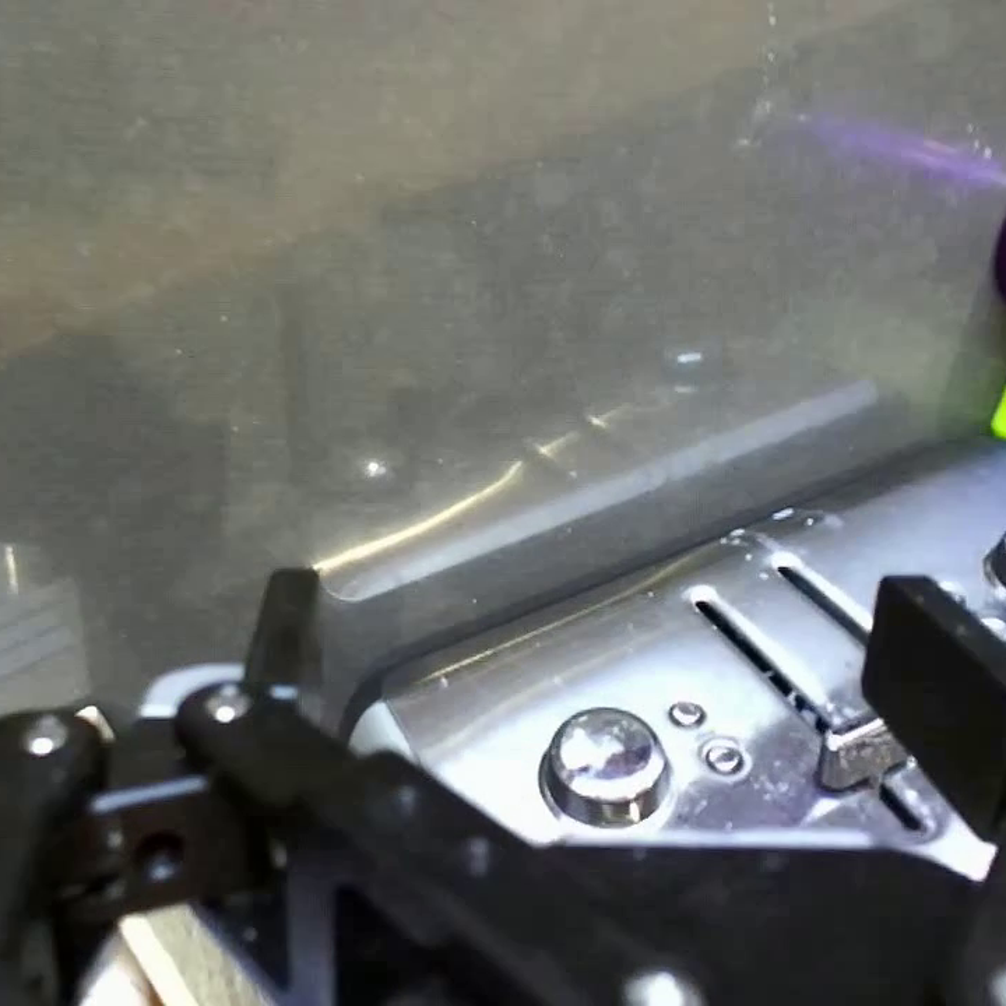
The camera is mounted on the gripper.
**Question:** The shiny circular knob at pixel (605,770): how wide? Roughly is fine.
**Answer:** roughly 4 cm

